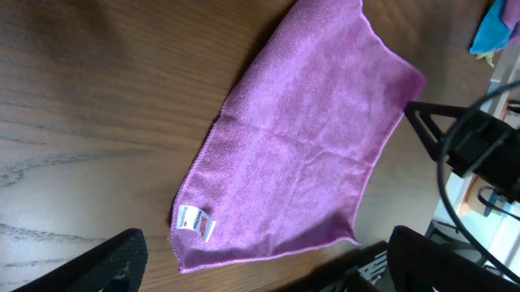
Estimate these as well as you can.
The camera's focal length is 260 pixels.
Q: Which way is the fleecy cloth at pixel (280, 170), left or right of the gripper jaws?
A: From what I can see, right.
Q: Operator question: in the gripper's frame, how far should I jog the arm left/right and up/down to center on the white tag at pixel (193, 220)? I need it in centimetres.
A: To line the gripper up with the white tag at pixel (193, 220) in its own frame, it should move 6.0 cm left and 8.8 cm down.
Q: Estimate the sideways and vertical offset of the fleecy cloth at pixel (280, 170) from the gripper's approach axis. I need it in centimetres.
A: It's 2.0 cm right and 7.8 cm down in the gripper's frame.
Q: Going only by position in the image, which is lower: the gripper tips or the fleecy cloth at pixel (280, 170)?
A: The gripper tips are lower in the image.
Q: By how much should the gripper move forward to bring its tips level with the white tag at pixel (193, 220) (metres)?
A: Around 0.108 m forward.
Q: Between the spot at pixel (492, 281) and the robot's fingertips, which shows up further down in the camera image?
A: The spot at pixel (492, 281) is further down in the camera image.
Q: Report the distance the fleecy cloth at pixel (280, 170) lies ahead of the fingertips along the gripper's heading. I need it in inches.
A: Close to 6.9 in.
